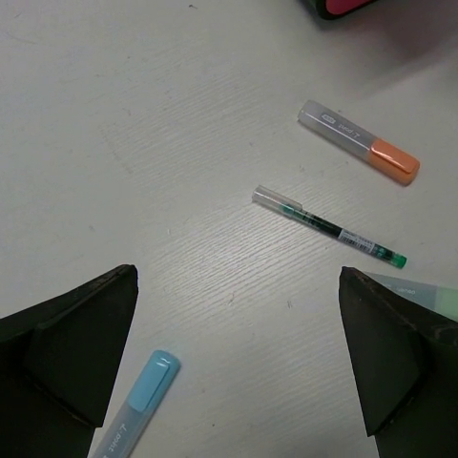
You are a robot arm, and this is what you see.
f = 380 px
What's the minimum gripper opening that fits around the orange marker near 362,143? 2.3 centimetres
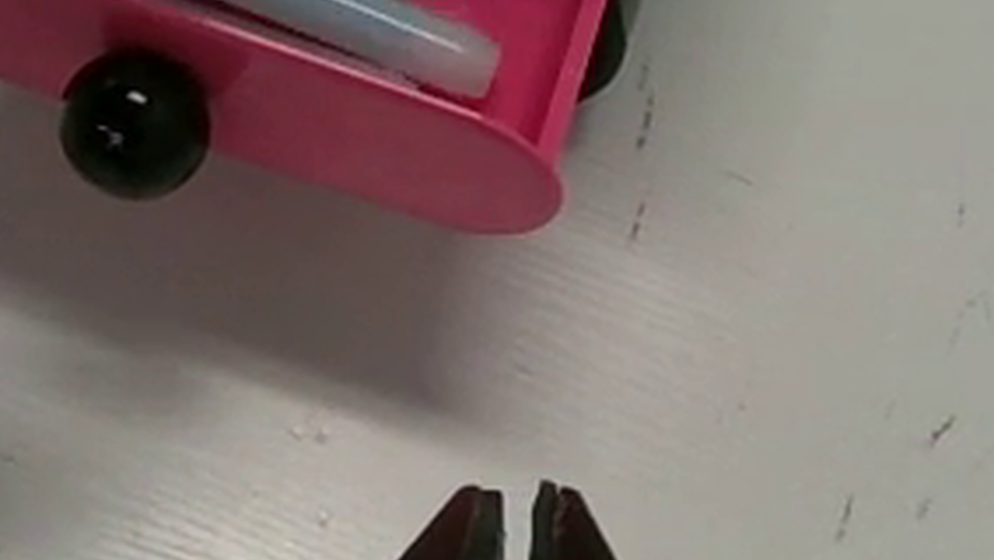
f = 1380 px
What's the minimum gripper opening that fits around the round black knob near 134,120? 2.9 centimetres
